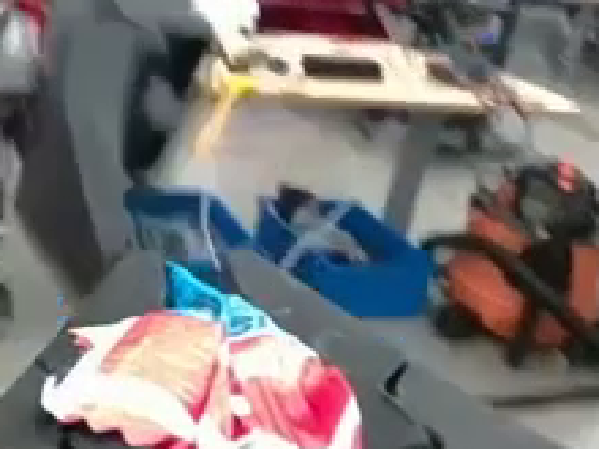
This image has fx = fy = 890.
The surface at (77, 213) or the surface at (344, 292), farther from camera?
A) the surface at (77, 213) B) the surface at (344, 292)
B)
Is the surface at (36, 292) at less than 1 meter from the camera?
A) Yes B) No
B)
Need the closer of the surface at (306, 131) and the surface at (382, 238) to the camera.
A) the surface at (306, 131) B) the surface at (382, 238)
B)
Give the depth of the surface at (475, 330) relative to the camera.
A) 5.55 meters B) 3.08 meters
B)
What's the camera's distance to the surface at (581, 352)?
A) 1.50 meters B) 3.00 meters
B)
I want to know how far the surface at (36, 292) is from the surface at (306, 131).
A) 2.09 meters B) 3.79 meters C) 6.86 meters D) 12.45 meters
A)
